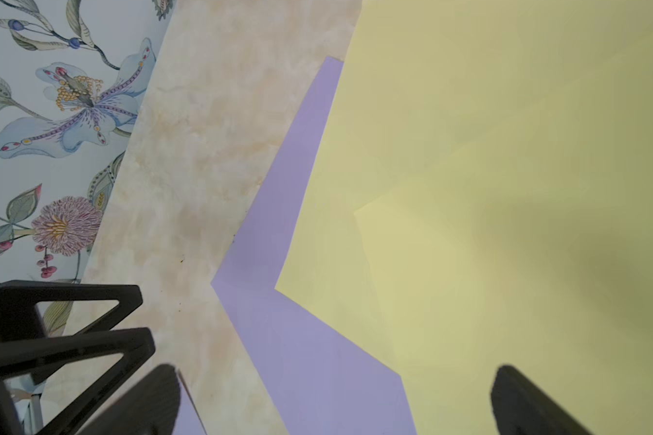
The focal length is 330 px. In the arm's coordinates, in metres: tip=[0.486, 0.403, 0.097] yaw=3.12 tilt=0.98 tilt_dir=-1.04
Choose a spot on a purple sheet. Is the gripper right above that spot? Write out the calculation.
Purple sheet: at (337, 393)
Spot straight below the gripper: (439, 365)
Offset right in the image ≈ -0.061 m
Offset up in the image ≈ -0.018 m
Image right, in the arm's axes = (cos(yaw), sin(yaw)) = (cos(3.12), sin(3.12)) = (-1.000, 0.022)
Image up, in the arm's axes = (-sin(yaw), cos(yaw)) = (-0.022, -1.000)
Move = offset right × image right + offset up × image up = -0.061 × (-1.000, 0.022) + (-0.018) × (-0.022, -1.000) = (0.061, 0.017) m
New position = tip + move = (0.486, 0.403) + (0.061, 0.017) = (0.547, 0.420) m
Length of the move = √(0.061² + 0.017²) = 0.063 m
Lined up (within 0.02 m)? 0.063 ≥ 0.02, so no
